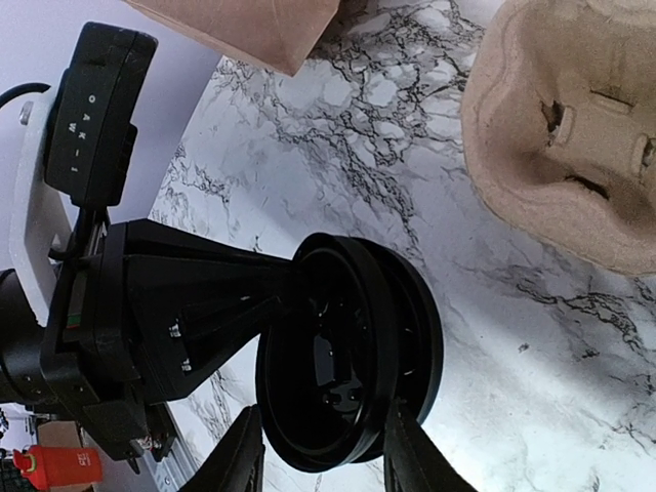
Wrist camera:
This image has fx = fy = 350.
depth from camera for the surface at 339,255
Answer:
About 12.6 cm
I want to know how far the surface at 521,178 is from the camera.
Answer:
About 11.8 cm
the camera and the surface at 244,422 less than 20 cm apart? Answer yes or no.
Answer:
Yes
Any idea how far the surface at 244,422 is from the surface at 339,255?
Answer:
About 6.7 cm
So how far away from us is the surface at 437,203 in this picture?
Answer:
About 18.3 cm
